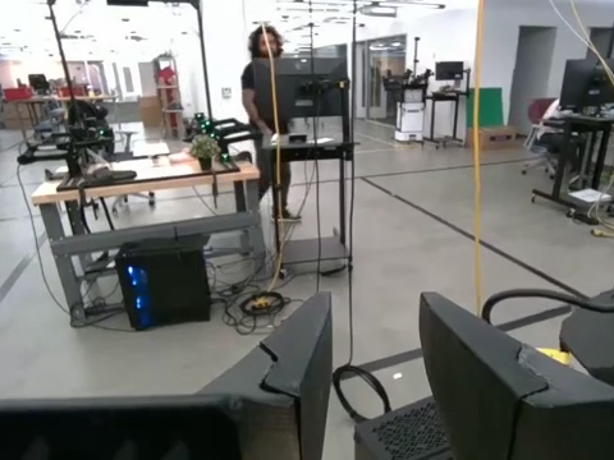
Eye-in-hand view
Where along the depth axis is the point at <35, 114>, counting from the camera (m)? Roughly is fine. Just the number.
5.4
Where along the depth axis is the point at <230, 314>, counting from the camera (m)? Roughly is fine. Just the number.
2.6
Where along the depth axis is the point at <553, 24>, counting from the camera (m)? Roughly is fine. Just the number.
5.6
Where along the depth axis is the point at <56, 251>, counting from the camera (m)? Roughly is fine. Just the number.
2.5
Where along the depth axis is the point at <528, 238>, counting from the camera (m)? Roughly is fine. Just the number.
3.7
Where along the depth axis is the point at <406, 142>, counting from the camera (m)? Roughly is fine. Just the number.
6.5
